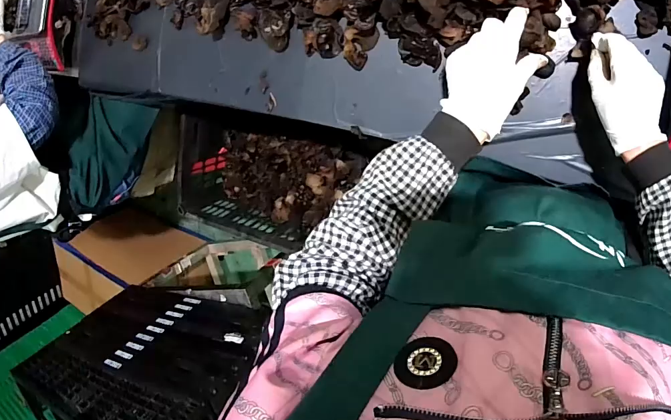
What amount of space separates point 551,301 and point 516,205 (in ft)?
0.651

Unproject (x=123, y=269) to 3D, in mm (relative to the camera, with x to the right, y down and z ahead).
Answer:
(-1076, 297, 1840)

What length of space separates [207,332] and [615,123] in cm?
87.8

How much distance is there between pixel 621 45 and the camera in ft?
1.027

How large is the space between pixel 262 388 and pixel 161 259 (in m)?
1.915

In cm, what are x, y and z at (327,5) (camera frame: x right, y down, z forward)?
(-1.9, -24.9, 46.3)

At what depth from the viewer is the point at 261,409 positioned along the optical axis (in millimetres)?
201

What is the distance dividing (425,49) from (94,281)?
1.438 meters

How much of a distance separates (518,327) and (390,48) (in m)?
0.394

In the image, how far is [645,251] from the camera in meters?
0.360

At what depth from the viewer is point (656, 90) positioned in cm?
31.5

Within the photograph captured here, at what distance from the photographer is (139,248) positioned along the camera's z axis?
186.6 cm

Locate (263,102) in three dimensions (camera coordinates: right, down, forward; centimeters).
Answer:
(-10.9, -15.4, 58.4)

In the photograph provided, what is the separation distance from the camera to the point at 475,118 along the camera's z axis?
400 mm

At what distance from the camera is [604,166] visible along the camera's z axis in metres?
0.436

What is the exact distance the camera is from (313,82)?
1.780 feet

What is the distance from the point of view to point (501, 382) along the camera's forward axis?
17.8cm

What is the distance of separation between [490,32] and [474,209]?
0.192 m
